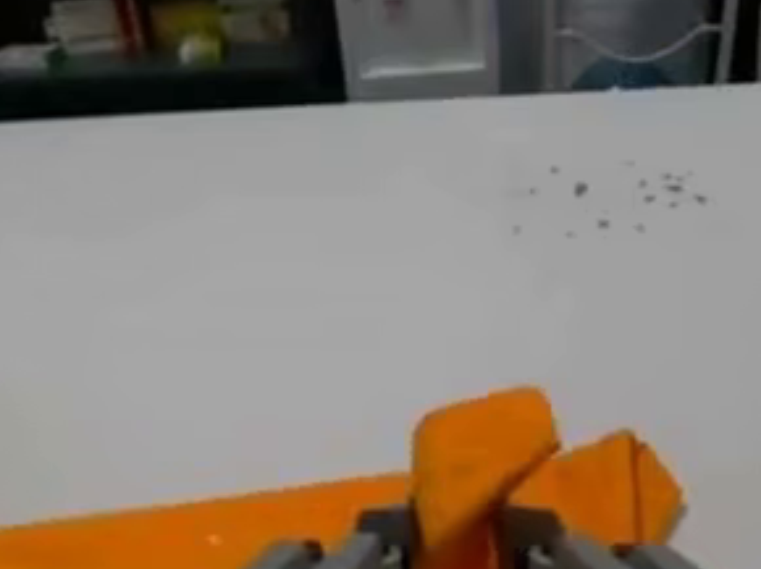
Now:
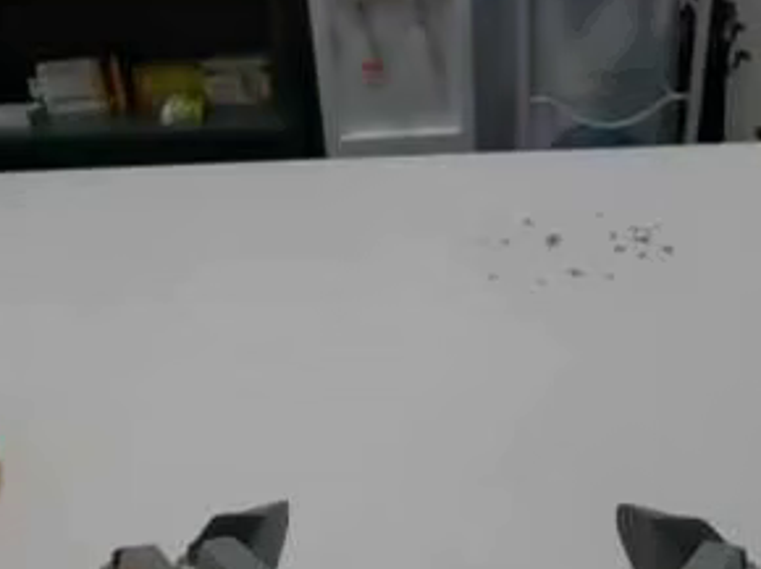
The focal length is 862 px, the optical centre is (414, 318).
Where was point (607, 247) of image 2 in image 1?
[637, 197]
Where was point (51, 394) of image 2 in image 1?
[68, 355]
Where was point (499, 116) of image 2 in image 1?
[524, 51]
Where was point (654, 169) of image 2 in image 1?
[687, 111]
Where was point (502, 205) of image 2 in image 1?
[528, 152]
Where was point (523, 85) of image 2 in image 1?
[549, 17]
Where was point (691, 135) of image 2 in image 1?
[724, 68]
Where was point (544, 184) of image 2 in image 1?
[571, 129]
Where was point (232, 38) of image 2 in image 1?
out of view
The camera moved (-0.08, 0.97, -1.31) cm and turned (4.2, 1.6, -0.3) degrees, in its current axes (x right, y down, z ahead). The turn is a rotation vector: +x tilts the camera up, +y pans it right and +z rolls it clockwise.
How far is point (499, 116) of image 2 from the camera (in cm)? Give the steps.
In image 1: (524, 51)
Lens distortion: small
With the camera's turn undone = (524, 51) rotated by (-4.2, -1.6, 0.3) degrees = (499, 120)
Disparity in y = 120 - 116 = 4 px, too small to triangulate
Depth ~ 200.1 cm
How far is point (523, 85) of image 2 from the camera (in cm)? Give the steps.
In image 1: (549, 17)
Lens distortion: small
With the camera's turn undone = (549, 17) rotated by (-4.2, -1.6, 0.3) degrees = (523, 88)
Disparity in y = 88 - 85 = 3 px, too small to triangulate
Depth ~ 186.2 cm
